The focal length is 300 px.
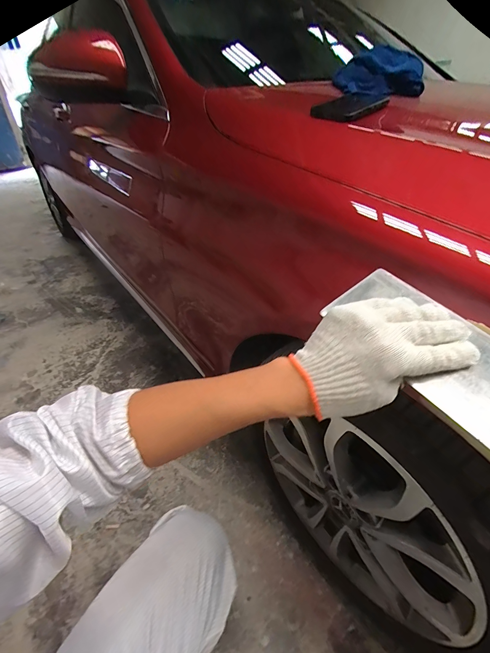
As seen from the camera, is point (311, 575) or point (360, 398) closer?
point (360, 398)

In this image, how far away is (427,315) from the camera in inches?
11.21

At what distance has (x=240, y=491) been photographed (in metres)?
0.906

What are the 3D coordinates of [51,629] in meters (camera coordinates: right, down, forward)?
(-0.436, 0.685, 0.682)

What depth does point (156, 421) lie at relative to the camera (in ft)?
0.927

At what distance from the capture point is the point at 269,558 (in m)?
0.773

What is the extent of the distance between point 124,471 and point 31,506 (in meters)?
0.071

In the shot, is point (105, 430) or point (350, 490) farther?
point (350, 490)

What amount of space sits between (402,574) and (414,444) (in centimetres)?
29.8

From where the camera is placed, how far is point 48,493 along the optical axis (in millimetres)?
228

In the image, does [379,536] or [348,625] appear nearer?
[379,536]

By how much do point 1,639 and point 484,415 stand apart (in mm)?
1038

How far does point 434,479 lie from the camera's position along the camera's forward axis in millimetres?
377

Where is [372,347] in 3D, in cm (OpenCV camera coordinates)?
(10.3, 1.7, 24.3)

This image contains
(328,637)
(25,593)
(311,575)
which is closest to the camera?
(25,593)

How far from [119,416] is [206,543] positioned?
378 millimetres

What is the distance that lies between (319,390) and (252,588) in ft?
2.431

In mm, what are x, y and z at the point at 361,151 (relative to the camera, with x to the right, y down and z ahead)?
(366, -551, 950)

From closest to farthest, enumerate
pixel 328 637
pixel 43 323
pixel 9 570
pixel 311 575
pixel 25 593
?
pixel 9 570 → pixel 25 593 → pixel 328 637 → pixel 311 575 → pixel 43 323

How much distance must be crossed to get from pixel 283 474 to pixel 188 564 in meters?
0.317

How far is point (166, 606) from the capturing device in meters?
0.456

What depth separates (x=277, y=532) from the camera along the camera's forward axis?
0.821 meters

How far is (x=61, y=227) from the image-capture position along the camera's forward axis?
237.6 centimetres
